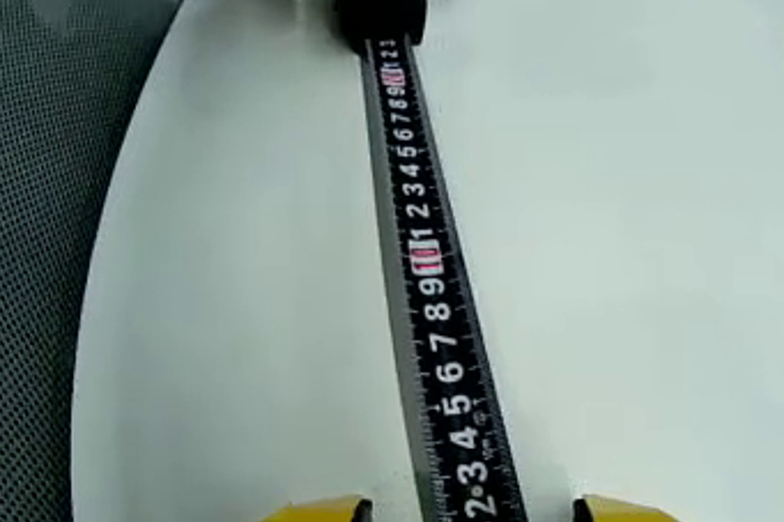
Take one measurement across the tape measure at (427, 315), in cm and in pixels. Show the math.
True size ≈ 2.7 cm
Endpoints: (391, 325), (471, 305)
Size in the image = √((471 - 391)² + (325 - 305)²) = 82 px
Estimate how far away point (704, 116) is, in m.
0.21
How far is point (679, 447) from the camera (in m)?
0.14
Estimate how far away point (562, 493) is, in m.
0.14
